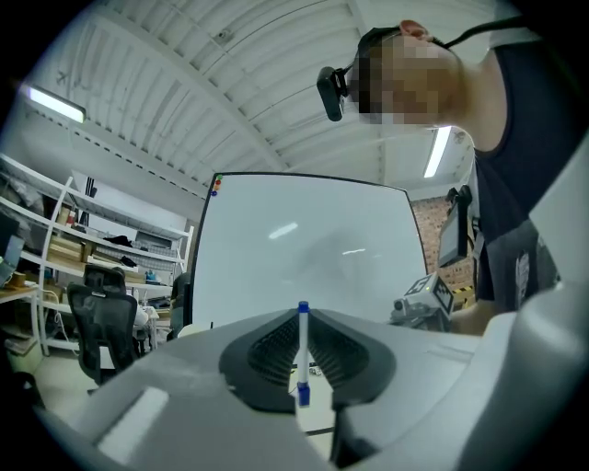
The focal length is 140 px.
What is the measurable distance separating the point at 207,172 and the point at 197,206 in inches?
36.32

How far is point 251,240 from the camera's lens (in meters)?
0.546

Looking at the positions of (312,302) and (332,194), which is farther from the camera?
(332,194)

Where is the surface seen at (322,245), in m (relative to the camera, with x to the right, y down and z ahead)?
(0.101, 0.030, 0.576)

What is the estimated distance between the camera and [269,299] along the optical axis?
48.3cm

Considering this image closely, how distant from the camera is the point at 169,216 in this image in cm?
342.1

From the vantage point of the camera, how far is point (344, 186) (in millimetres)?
694

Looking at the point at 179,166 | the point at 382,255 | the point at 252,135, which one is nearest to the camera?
the point at 382,255

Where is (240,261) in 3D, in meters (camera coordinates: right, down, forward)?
(-0.226, 0.092, 0.514)

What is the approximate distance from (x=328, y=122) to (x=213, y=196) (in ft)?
5.174

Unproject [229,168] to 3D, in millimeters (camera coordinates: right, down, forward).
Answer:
(-1093, -1103, 1934)

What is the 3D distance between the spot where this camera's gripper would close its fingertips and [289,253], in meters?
0.441

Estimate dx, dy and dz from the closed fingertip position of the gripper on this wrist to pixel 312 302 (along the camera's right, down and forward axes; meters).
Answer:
(0.045, 0.191, 0.388)

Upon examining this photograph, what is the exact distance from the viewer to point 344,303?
51.0cm

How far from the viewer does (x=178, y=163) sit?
1624 mm

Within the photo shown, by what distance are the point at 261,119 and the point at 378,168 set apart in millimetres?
1927

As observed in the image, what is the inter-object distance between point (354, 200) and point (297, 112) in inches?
53.17

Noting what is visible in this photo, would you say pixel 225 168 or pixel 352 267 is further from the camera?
pixel 225 168

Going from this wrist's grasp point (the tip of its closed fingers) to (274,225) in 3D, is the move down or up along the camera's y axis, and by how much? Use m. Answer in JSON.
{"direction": "up", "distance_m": 0.105}

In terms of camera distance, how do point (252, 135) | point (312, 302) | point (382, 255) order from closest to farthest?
point (312, 302), point (382, 255), point (252, 135)

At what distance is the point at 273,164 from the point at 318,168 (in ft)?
2.466

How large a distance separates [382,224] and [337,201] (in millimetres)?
266

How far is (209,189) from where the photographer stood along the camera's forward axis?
23.54 inches

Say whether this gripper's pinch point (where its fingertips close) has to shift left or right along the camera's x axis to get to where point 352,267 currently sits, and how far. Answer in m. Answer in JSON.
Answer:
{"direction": "right", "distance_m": 0.219}

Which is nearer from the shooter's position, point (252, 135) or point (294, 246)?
point (294, 246)

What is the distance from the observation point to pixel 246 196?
23.86 inches

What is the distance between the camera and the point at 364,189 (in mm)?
709
